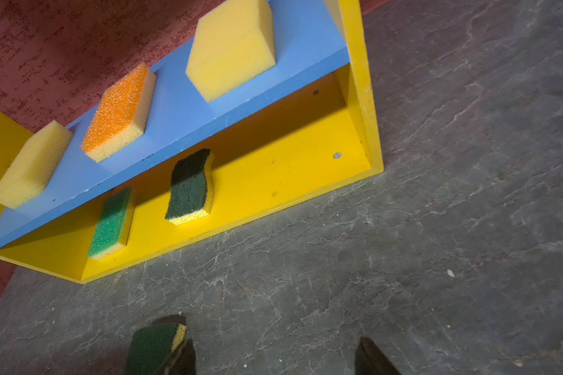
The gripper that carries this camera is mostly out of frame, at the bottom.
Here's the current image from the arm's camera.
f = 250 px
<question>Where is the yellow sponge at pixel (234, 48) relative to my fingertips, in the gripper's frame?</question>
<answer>left by 3.0 cm, up by 10.7 cm, forward by 16.5 cm</answer>
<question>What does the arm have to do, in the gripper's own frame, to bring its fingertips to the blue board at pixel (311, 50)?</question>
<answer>right by 2.9 cm, up by 10.6 cm, forward by 16.1 cm</answer>
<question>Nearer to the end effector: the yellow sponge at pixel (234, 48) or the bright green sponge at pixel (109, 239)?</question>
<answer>the yellow sponge</answer>
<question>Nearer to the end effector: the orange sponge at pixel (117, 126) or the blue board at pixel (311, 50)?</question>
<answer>the blue board</answer>
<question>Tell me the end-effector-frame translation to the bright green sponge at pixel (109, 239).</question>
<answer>left by 26.4 cm, down by 13.0 cm, forward by 28.2 cm</answer>
